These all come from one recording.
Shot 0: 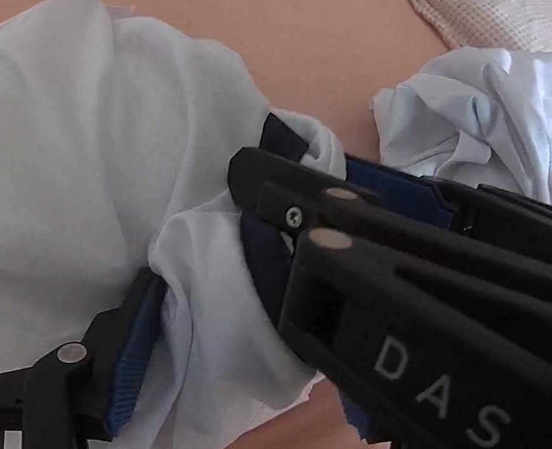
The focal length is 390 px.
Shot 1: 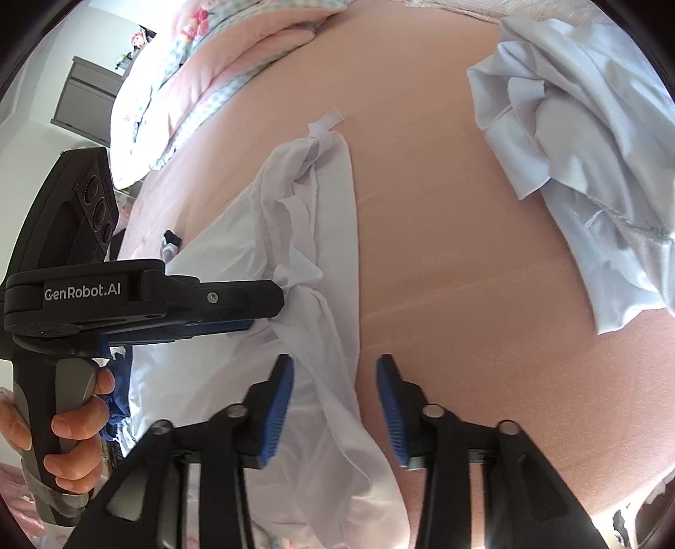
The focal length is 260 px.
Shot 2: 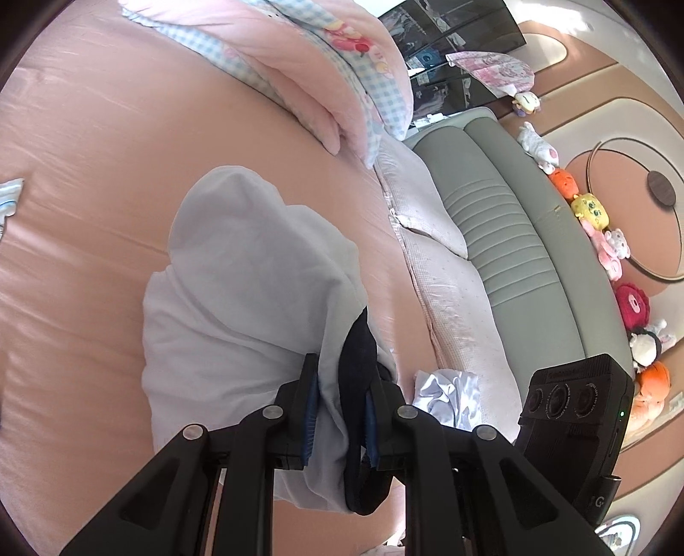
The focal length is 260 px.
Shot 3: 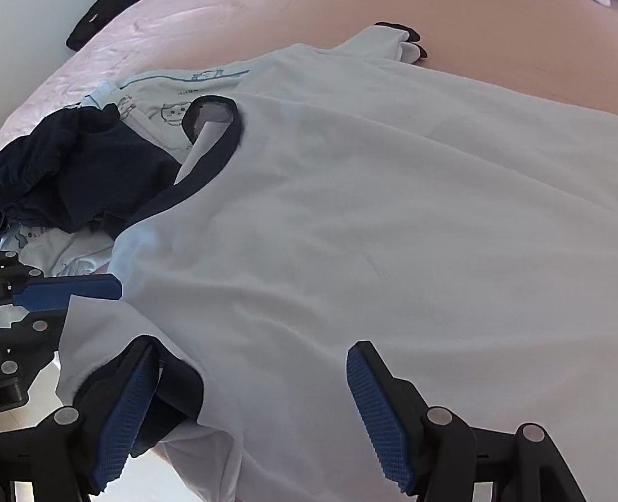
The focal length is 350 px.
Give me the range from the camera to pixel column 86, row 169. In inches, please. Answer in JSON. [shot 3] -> {"answer_in": 9.3}
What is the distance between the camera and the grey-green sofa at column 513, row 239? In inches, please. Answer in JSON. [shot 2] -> {"answer_in": 32.7}
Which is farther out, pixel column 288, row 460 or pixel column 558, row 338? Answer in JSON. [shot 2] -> {"answer": "pixel column 558, row 338"}
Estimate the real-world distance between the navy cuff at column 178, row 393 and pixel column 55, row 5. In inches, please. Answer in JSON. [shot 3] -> {"answer_in": 90.6}
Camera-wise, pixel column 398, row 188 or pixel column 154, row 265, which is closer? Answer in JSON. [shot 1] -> {"answer": "pixel column 154, row 265"}
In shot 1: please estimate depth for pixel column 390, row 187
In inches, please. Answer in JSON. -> {"answer_in": 6.7}
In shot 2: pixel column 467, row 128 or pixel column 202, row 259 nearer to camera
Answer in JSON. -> {"answer": "pixel column 202, row 259"}
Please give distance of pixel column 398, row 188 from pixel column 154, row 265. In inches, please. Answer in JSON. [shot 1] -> {"answer_in": 6.2}
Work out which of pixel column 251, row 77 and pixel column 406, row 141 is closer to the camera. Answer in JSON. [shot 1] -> {"answer": "pixel column 406, row 141"}
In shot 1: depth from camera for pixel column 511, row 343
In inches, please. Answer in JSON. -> {"answer_in": 4.3}
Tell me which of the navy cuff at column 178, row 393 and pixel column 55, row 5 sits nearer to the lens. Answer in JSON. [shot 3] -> {"answer": "navy cuff at column 178, row 393"}
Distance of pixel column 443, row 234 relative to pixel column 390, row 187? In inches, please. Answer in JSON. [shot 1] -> {"answer_in": 2.2}
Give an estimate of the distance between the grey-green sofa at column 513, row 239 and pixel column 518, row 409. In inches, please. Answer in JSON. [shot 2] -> {"answer_in": 23.7}
